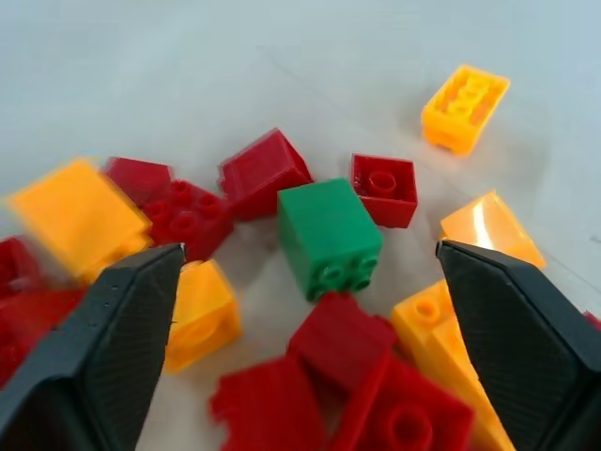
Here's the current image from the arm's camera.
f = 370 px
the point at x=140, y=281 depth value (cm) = 7.3
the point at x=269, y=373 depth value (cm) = 12.5
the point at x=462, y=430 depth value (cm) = 10.6
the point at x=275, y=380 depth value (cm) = 12.4
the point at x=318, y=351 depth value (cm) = 13.0
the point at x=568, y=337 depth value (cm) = 5.9
